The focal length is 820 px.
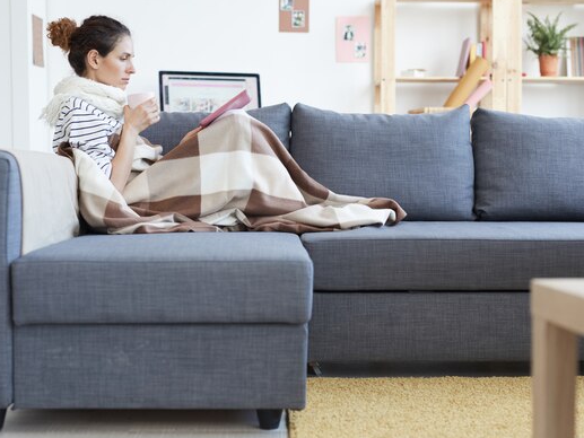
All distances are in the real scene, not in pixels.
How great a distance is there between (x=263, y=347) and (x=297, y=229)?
1.95 feet

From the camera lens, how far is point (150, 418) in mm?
1804

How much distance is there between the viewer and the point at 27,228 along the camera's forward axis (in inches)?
68.8

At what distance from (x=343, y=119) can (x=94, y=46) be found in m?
0.82

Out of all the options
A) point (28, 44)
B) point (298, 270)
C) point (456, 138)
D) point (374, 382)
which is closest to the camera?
point (298, 270)

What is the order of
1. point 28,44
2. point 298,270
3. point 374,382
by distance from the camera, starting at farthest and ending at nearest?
point 28,44
point 374,382
point 298,270

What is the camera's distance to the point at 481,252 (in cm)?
207

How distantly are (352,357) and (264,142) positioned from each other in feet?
2.33

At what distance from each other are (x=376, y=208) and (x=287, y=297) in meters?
0.81

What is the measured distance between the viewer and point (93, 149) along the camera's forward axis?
7.57ft

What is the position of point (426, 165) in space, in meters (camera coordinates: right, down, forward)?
(0.43, -0.17, 2.61)

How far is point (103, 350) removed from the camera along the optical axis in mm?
1676

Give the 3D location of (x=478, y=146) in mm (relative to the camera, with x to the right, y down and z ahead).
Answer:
(616, -241, 2709)

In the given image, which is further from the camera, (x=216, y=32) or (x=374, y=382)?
(x=216, y=32)

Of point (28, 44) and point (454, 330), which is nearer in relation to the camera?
point (454, 330)

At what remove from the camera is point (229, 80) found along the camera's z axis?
441cm

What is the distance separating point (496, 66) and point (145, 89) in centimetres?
190

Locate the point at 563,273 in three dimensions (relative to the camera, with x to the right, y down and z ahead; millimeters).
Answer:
(686, 139, 2078)

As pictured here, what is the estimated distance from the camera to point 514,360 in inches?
83.0

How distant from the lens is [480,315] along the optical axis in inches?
82.4

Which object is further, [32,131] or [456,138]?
[32,131]

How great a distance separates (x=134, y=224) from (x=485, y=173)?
1.17 meters

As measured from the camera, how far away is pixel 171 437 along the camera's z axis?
1.68m
